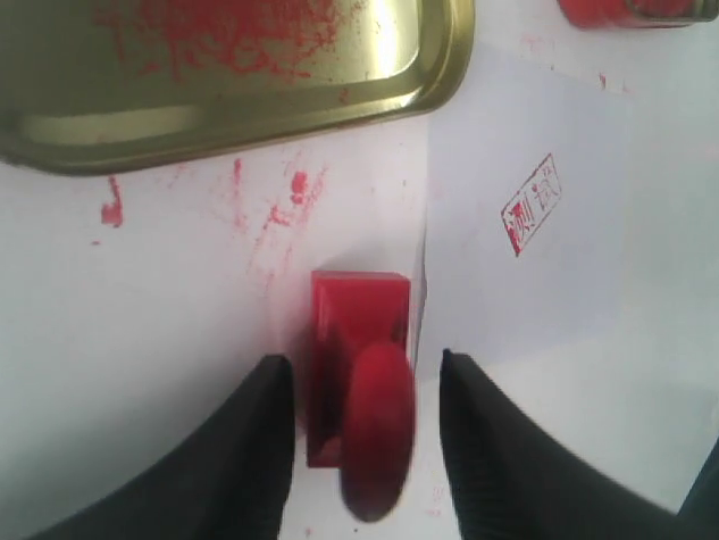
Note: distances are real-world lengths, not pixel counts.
A straight line from the spot at pixel (560, 415) to the spot at pixel (203, 487) would be 18.6 centimetres long.
From where the picture was taken, the spot at pixel (88, 197) is about 9.9 centimetres away.
The distance of the spot at pixel (382, 21) from the spot at pixel (88, 197) is about 8.7 centimetres.
The distance of the spot at pixel (76, 138) from the spot at pixel (68, 241) is about 1.8 centimetres.
The distance between the lens and the spot at pixel (76, 138) is 9.4 centimetres.
The picture puts the spot at pixel (382, 21) at a depth of 14.3 centimetres.
The spot at pixel (687, 313) has a depth from the camera of 33.0 centimetres.
